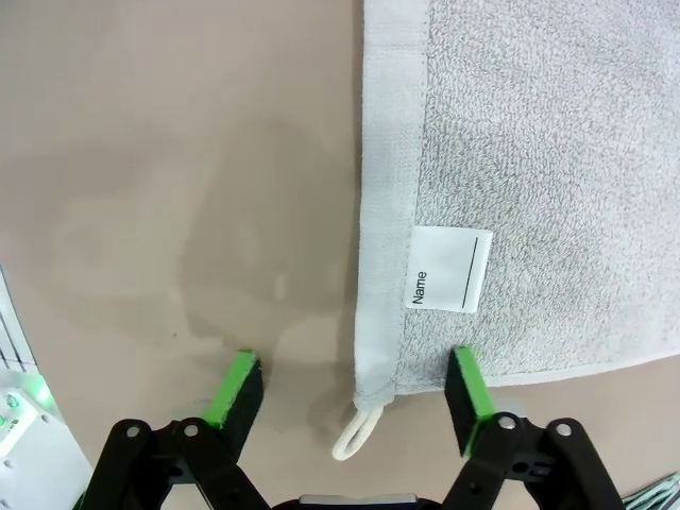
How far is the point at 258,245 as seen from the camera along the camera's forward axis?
12.3cm

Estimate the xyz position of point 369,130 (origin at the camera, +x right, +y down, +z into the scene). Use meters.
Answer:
(0.008, -0.039, 0.109)

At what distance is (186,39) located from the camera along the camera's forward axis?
0.309 feet

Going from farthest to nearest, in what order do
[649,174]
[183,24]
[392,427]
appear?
[392,427] > [649,174] > [183,24]

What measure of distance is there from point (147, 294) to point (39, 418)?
353mm

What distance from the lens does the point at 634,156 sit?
11.4 cm

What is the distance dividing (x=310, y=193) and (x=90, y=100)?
0.263ft

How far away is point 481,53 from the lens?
100 millimetres

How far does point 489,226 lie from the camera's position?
0.407ft

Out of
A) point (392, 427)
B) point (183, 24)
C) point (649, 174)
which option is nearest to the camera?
point (183, 24)

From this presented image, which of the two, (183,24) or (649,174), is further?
(649,174)

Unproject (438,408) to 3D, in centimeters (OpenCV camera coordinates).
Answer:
(4.3, 6.4, 15.8)

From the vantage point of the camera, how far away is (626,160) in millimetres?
115

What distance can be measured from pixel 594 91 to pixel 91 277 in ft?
0.637

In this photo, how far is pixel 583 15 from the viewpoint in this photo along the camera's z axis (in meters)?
0.093

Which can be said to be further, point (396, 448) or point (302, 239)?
point (396, 448)

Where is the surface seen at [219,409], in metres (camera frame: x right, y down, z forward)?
(-0.034, 0.041, 0.100)

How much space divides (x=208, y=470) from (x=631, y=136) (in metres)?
0.173

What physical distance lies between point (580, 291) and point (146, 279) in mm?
168

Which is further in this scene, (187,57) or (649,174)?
(649,174)

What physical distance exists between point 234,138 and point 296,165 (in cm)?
2.1

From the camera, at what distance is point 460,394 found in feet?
0.381

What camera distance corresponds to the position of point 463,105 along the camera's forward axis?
0.107 m
